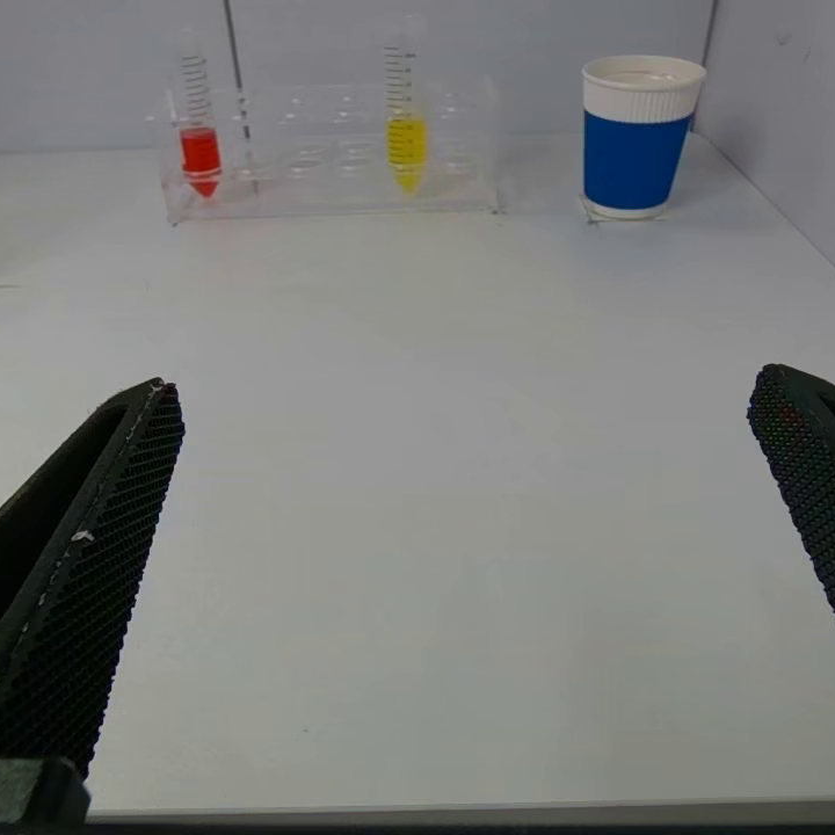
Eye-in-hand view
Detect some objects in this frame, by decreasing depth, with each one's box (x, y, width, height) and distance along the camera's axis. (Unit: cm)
- clear test tube rack: [154, 78, 346, 147], 62.8 cm
- tube with red liquid: [177, 31, 45, 167], 53.0 cm
- tube with yellow liquid: [383, 15, 45, 180], 52.4 cm
- blue and white cup: [582, 56, 123, 163], 46.8 cm

